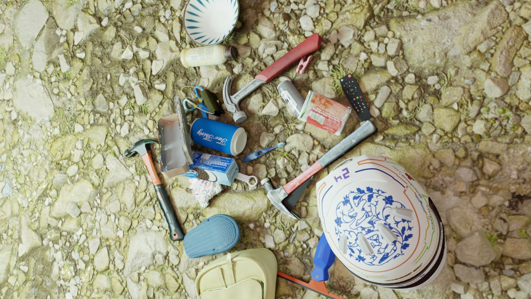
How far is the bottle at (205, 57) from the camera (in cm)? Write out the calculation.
Opposite edges: (180, 59), (237, 51)
Actual span ~ 16.6 cm
Span in the image = sqrt((237 - 180)**2 + (59 - 51)**2) = 58 px
Focal length ~ 380 px
Distance from the camera = focal length * actual span / span in the image = 380 * 16.6 / 58 = 108.8 cm
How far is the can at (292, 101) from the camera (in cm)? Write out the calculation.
Opposite edges: (278, 85), (300, 114)
Actual span ~ 9.5 cm
Span in the image = sqrt((300 - 278)**2 + (114 - 85)**2) = 36 px
Distance from the camera = focal length * actual span / span in the image = 380 * 9.5 / 36 = 100.3 cm
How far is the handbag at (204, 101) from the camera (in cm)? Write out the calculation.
Opposite edges: (185, 98), (224, 112)
Actual span ~ 11.1 cm
Span in the image = sqrt((224 - 185)**2 + (112 - 98)**2) = 41 px
Distance from the camera = focal length * actual span / span in the image = 380 * 11.1 / 41 = 102.9 cm
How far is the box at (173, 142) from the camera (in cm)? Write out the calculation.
Opposite edges: (175, 96), (180, 174)
Actual span ~ 21.4 cm
Span in the image = sqrt((180 - 175)**2 + (174 - 96)**2) = 78 px
Distance from the camera = focal length * actual span / span in the image = 380 * 21.4 / 78 = 104.3 cm
